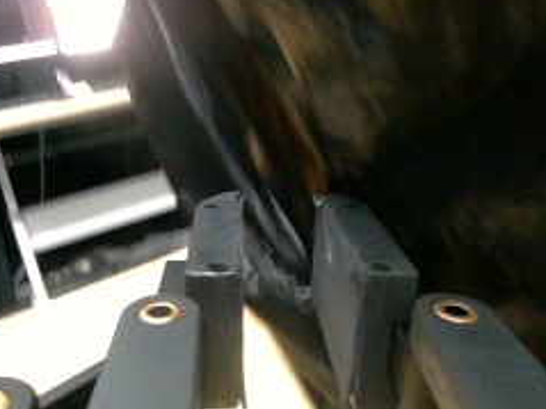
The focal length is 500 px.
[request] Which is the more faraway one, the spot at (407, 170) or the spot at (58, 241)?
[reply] spot at (58, 241)
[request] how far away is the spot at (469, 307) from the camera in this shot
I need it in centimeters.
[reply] 7
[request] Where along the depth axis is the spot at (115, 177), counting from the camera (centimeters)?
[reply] 193
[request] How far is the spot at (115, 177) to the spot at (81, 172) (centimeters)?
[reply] 14
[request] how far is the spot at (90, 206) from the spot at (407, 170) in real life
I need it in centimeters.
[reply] 179
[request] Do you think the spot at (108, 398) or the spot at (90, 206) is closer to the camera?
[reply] spot at (108, 398)
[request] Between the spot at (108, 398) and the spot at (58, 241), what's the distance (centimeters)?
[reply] 182
